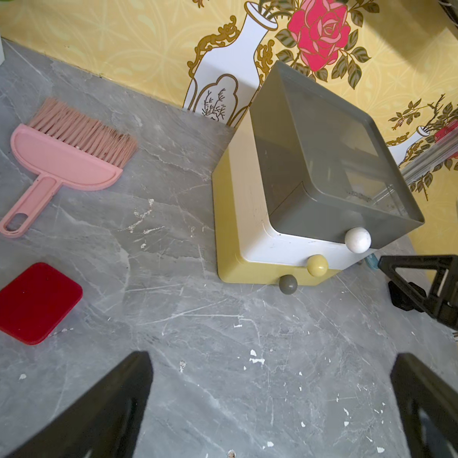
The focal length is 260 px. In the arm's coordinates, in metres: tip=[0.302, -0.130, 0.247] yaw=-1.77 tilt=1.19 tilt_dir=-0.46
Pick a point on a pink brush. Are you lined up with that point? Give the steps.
Pink brush: pixel (78, 155)
Spot straight below the gripper: (139, 405)
Error right in the picture ≈ -0.152 m
Error up in the picture ≈ 0.259 m
Picture right, in the arm's axes = (cos(yaw), sin(yaw)) = (cos(-1.77), sin(-1.77)) = (-0.198, -0.980)
Picture up, in the arm's axes = (-sin(yaw), cos(yaw)) = (0.980, -0.198)
Move = error right * picture right + error up * picture up = -0.152 * (-0.198, -0.980) + 0.259 * (0.980, -0.198) = (0.284, 0.098) m
New position = tip + move = (0.302, -0.130) + (0.284, 0.098) = (0.586, -0.032) m
Distance to move = sqrt(0.284^2 + 0.098^2) = 0.300 m
Lined up (within 0.02 m)? 0.300 >= 0.02, so no
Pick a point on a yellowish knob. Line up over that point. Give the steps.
Yellowish knob: pixel (317, 264)
Spot straight below the gripper: (139, 405)
Error right in the picture ≈ 0.164 m
Error up in the picture ≈ 0.147 m
Picture right, in the arm's axes = (cos(yaw), sin(yaw)) = (cos(-1.77), sin(-1.77)) = (-0.198, -0.980)
Picture up, in the arm's axes = (-sin(yaw), cos(yaw)) = (0.980, -0.198)
Move = error right * picture right + error up * picture up = 0.164 * (-0.198, -0.980) + 0.147 * (0.980, -0.198) = (0.112, -0.190) m
New position = tip + move = (0.302, -0.130) + (0.112, -0.190) = (0.414, -0.320) m
Distance to move = sqrt(0.112^2 + (-0.190)^2) = 0.221 m
Already lined up (within 0.02 m)? 0.221 >= 0.02, so no
